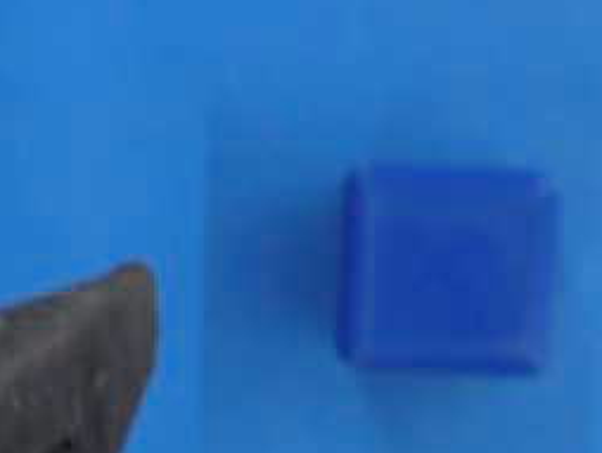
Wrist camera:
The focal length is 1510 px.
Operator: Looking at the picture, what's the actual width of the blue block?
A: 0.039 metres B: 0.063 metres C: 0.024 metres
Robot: A
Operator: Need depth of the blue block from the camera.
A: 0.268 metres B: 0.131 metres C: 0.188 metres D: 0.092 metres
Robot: A
